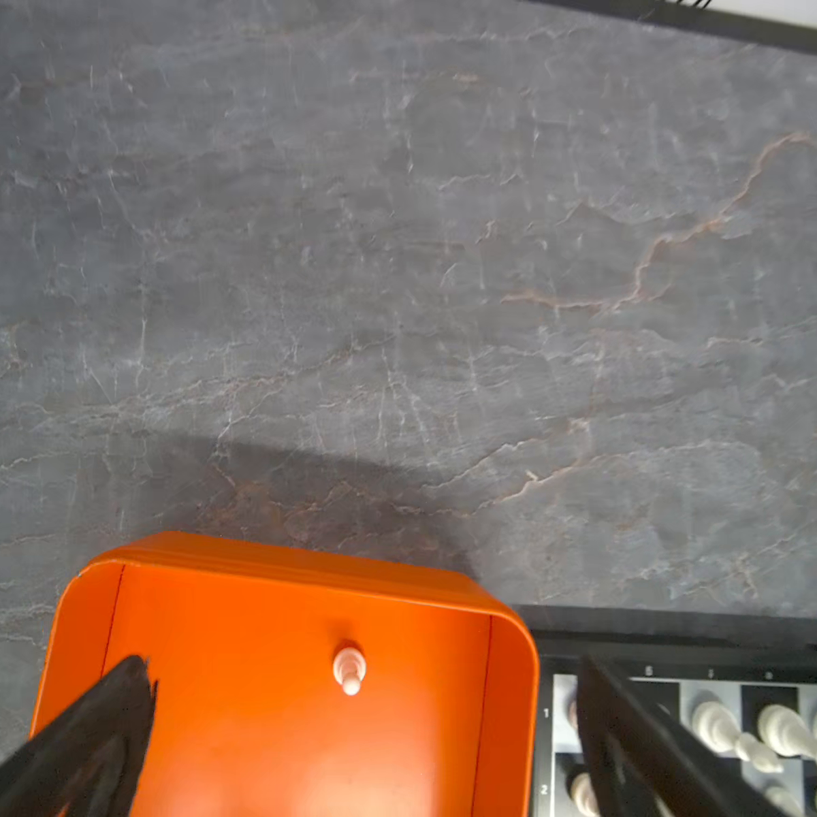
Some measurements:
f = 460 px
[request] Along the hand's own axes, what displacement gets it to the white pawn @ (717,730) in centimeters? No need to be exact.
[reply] right 16, down 13, forward 6
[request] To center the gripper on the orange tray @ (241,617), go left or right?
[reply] left
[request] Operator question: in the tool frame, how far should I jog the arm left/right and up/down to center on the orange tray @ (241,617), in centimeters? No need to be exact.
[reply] left 6, down 9
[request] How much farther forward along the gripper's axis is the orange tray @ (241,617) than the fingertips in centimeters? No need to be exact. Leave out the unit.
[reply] 10
